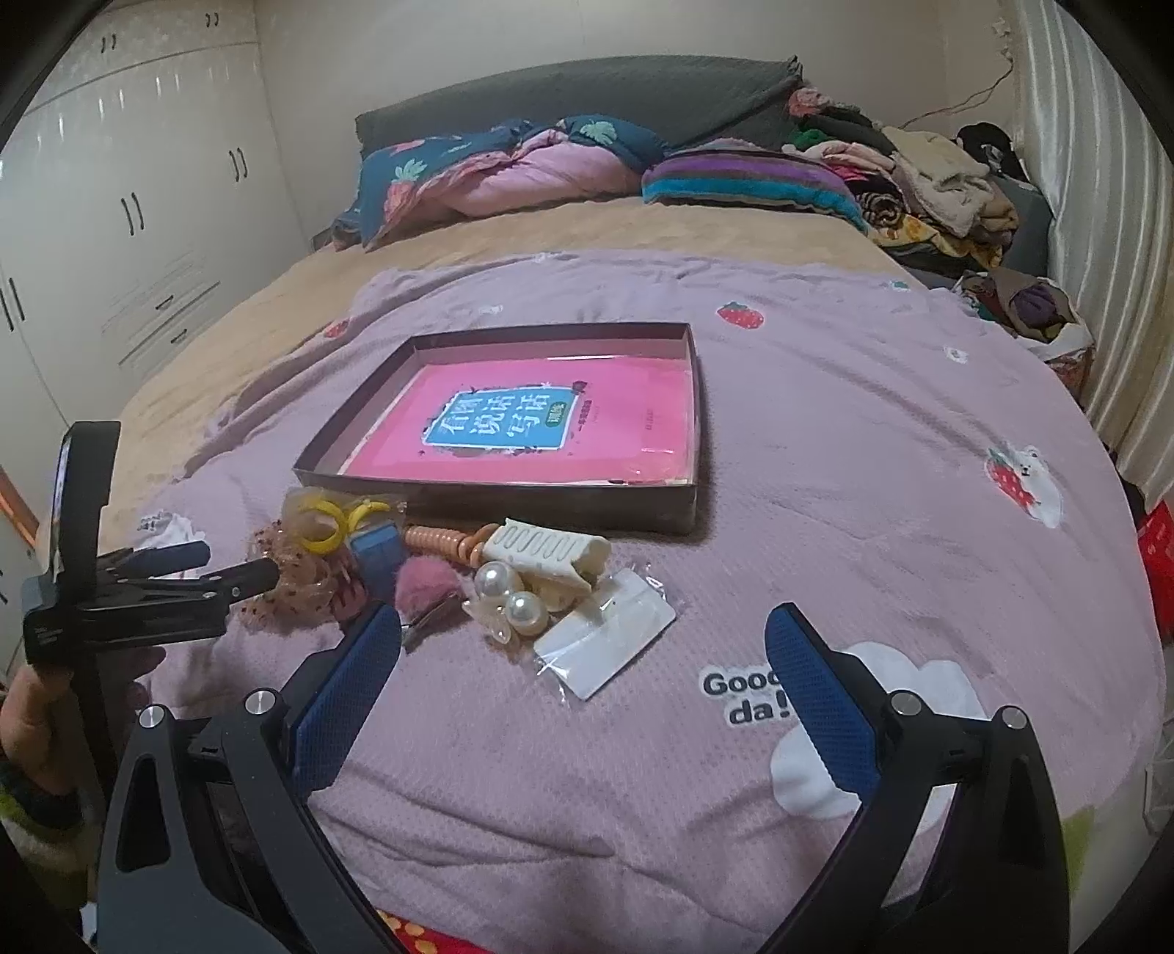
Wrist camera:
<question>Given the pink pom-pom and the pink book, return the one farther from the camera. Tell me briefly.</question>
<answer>the pink book</answer>
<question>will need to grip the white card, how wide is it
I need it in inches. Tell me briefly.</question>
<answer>I'd estimate 1.6 inches.</answer>
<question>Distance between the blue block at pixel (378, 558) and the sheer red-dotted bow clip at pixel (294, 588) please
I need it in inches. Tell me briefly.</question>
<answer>Somewhere around 2.5 inches.</answer>
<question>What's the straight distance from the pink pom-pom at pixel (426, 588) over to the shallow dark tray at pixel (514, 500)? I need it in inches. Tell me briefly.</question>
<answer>Somewhere around 3.0 inches.</answer>
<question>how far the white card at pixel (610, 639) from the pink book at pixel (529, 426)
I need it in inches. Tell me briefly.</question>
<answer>7.8 inches or so.</answer>
